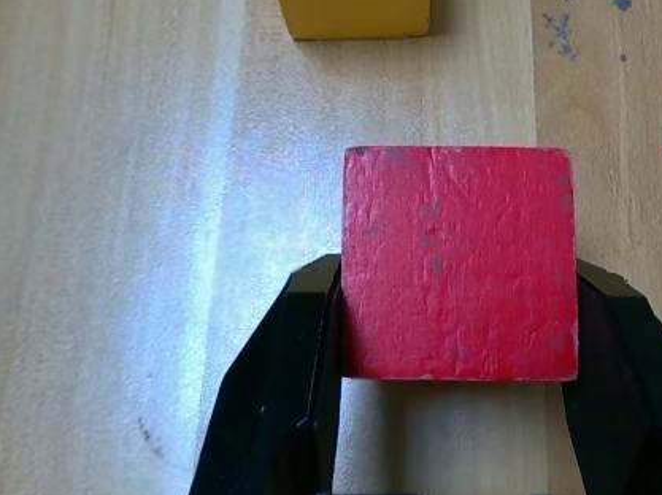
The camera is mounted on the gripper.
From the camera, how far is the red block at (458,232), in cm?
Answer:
10.7
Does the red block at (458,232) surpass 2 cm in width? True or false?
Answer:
true
